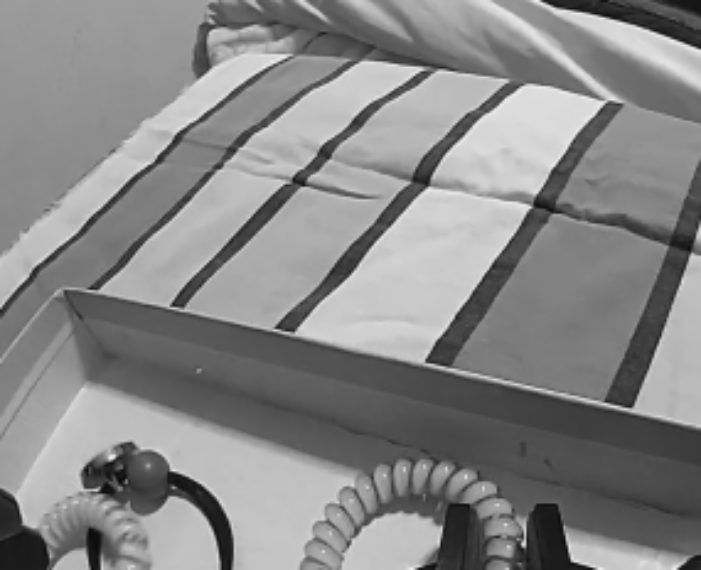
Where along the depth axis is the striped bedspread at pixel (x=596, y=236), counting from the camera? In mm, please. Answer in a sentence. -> It's roughly 183 mm from the lens.
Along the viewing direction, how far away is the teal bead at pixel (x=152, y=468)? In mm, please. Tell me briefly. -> About 146 mm from the camera.
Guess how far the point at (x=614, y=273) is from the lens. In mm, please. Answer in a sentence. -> I'd say 171 mm.
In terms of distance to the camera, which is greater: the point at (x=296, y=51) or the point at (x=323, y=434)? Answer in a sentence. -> I think the point at (x=296, y=51).
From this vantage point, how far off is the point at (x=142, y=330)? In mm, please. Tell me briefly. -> 170 mm, roughly.
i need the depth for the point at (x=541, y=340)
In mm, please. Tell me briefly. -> Looks like 159 mm.
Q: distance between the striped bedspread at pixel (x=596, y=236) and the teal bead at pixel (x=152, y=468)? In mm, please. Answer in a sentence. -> I get 155 mm.
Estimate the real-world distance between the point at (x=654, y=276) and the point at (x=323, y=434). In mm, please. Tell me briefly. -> roughly 112 mm
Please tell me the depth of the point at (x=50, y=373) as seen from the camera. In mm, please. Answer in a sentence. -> It's roughly 181 mm from the lens.
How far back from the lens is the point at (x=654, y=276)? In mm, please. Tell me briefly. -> Looks like 166 mm.
